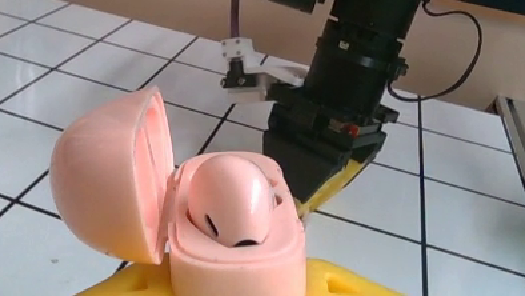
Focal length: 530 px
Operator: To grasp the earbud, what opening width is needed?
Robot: 1.3 cm
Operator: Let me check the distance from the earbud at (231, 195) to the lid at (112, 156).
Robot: 1.8 cm
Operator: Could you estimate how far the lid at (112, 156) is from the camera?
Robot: 7.3 cm
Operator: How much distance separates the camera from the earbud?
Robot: 7.6 cm
